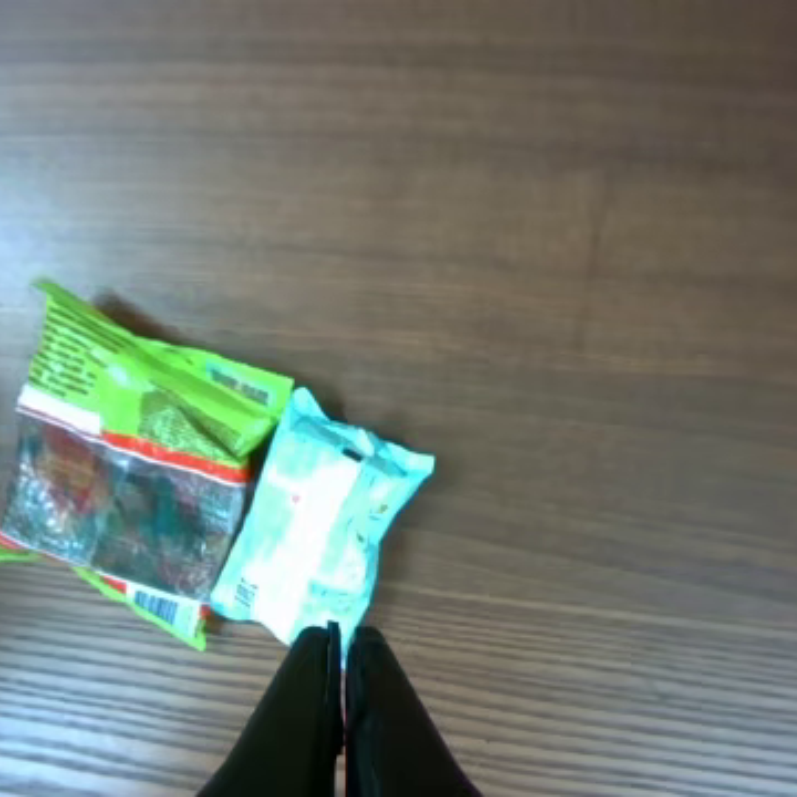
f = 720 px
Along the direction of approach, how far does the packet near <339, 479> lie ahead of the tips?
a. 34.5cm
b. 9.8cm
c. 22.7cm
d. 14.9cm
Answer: c.
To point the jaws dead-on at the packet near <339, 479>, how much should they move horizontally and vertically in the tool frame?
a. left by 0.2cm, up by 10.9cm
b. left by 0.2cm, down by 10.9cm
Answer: b.
